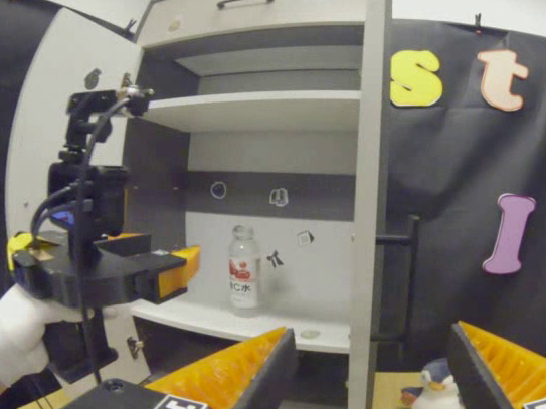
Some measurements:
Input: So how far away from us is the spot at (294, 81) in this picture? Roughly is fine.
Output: 29 in.
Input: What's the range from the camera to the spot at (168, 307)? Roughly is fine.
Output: I'd estimate 25 in.
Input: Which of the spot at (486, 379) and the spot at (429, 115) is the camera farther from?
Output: My answer is the spot at (429, 115).
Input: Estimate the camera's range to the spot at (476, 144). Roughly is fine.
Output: 33 in.
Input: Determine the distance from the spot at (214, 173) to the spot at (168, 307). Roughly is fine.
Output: approx 16 in
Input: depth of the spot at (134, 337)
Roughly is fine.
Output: Depth: 23 in.
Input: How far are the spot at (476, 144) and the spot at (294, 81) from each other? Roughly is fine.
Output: Best guess: 24 in.
